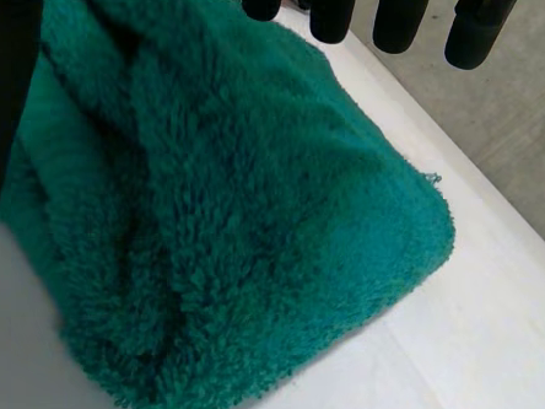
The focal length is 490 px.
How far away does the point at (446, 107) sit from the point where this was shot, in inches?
29.2 inches
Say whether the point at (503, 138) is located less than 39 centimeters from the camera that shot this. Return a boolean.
False
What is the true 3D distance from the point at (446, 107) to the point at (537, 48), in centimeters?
13.5 centimeters
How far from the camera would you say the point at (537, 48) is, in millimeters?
671 millimeters
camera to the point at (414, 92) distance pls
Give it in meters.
0.766 meters
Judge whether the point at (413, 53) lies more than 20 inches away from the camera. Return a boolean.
True
